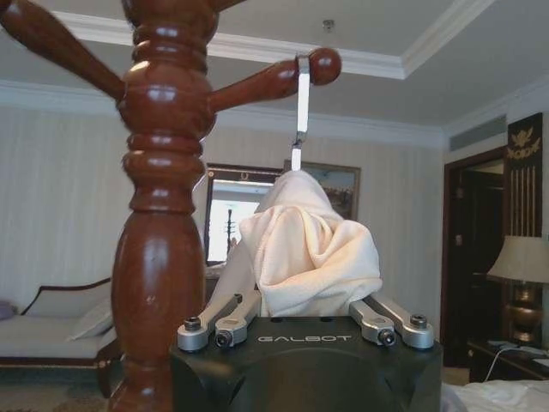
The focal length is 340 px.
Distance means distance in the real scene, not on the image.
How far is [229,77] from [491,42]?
1.83m

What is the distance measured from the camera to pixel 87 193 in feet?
10.31

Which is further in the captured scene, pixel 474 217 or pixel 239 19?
pixel 474 217

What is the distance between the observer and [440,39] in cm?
212.4

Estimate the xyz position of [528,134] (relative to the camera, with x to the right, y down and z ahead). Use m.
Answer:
(1.942, -0.584, 2.582)

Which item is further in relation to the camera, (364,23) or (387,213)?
(387,213)

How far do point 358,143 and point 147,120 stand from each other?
3446 millimetres

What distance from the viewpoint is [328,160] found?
348.5 centimetres

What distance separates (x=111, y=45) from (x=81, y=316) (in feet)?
7.31

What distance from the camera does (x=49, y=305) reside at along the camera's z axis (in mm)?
2940

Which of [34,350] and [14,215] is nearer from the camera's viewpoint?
[34,350]

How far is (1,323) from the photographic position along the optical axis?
268.4 centimetres

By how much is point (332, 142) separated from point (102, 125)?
88.78 inches

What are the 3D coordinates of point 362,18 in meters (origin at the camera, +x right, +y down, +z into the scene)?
(0.537, -1.197, 2.096)

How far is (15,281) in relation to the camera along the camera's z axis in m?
3.02

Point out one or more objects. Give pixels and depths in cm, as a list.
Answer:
- dark wooden coat stand (159, 215): 31.0 cm

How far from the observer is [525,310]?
2240 millimetres

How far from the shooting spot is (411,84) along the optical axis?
8.817 feet
